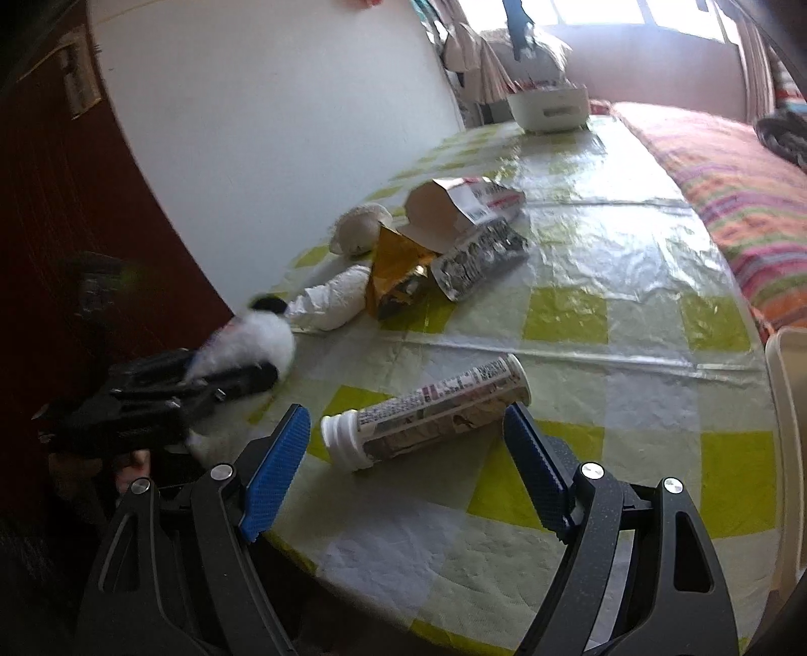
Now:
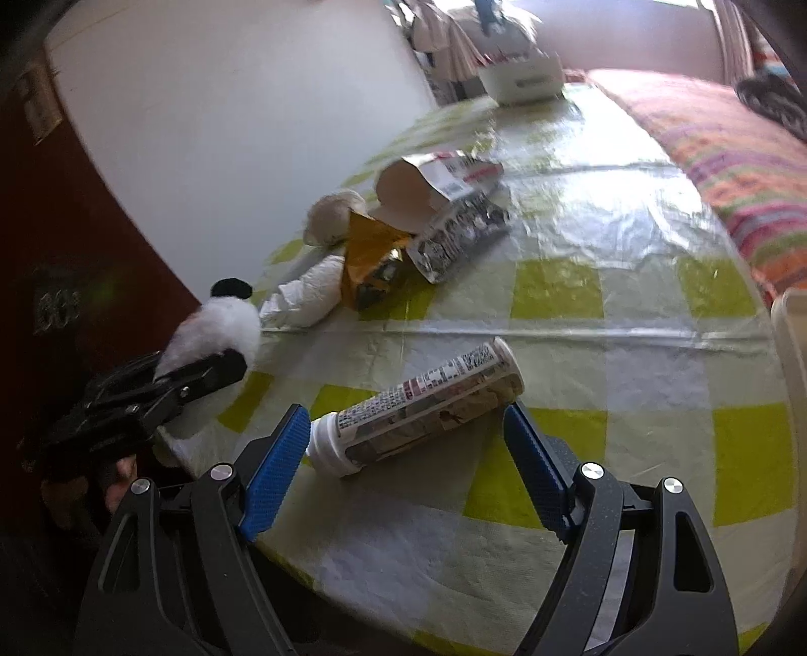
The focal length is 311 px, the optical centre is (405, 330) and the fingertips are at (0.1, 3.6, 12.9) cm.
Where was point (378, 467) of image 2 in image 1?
[390, 463]
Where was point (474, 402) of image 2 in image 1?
[485, 409]
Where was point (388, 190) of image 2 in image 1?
[417, 209]
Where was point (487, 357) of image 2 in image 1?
[500, 369]
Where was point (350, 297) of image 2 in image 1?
[373, 306]
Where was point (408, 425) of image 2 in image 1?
[424, 425]
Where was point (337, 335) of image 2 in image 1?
[357, 341]
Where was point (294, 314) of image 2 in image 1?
[318, 317]
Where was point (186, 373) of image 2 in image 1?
[222, 377]
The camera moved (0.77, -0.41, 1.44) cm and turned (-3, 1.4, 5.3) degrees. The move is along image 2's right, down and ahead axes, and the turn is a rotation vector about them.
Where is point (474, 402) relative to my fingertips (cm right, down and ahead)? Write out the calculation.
Match in image 1: (485, 409)
Lens distortion: too large to triangulate
Estimated depth ≈ 12.6 cm
Right of the camera = (x − centre x) × depth / focal length = (474 − 405) × 12.6 / 311 = 2.8 cm
Down from the camera = (y − centre y) × depth / focal length = (402 − 330) × 12.6 / 311 = 2.9 cm
Offset = (right, down, depth) − fingertips = (2.8, 2.9, 12.6) − (0.1, 3.6, 12.9) = (2.7, -0.7, -0.3) cm
If I closed now, would that point be between the fingertips? maybe
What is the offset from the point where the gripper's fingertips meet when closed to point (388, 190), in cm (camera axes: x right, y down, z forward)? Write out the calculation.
Match in image 1: (417, 209)
Lens distortion: small
Without the rotation = (417, 209) rotated by (3, -1.4, -5.3) degrees = (397, 190)
Parallax in x = 397 − 388 = 9 px, too small to triangulate
Estimated depth ≈ 23.9 cm
Right of the camera ≈ -1.5 cm
Down from the camera ≈ -11.6 cm
Offset = (right, down, depth) − fingertips = (-1.5, -11.6, 23.9) − (0.1, 3.6, 12.9) = (-1.6, -15.2, 11.0) cm
If I closed now, would that point be between the fingertips? no
